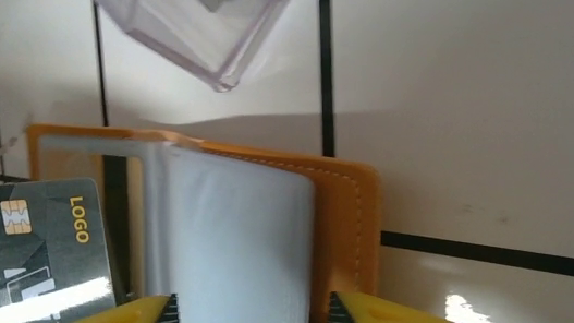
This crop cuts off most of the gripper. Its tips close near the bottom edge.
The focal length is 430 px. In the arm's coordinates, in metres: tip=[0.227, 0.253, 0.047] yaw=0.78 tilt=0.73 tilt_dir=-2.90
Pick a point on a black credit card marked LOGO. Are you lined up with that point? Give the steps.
Black credit card marked LOGO: pixel (27, 256)
Where the gripper would land if it went straight down: (306, 281)
Error right in the image: about -0.083 m
Error up in the image: about -0.001 m
Image right, in the arm's axes = (cos(yaw), sin(yaw)) = (cos(0.78), sin(0.78)) = (0.711, 0.703)
Image up, in the arm's axes = (-sin(yaw), cos(yaw)) = (-0.703, 0.711)
Move = error right * image right + error up * image up = -0.083 * (0.711, 0.703) + (-0.001) * (-0.703, 0.711) = (-0.058, -0.059) m
New position = tip + move = (0.227, 0.253) + (-0.058, -0.059) = (0.169, 0.194) m
Length of the move = sqrt((-0.058)^2 + (-0.059)^2) = 0.083 m
Lined up (within 0.02 m)? 0.083 >= 0.02, so no
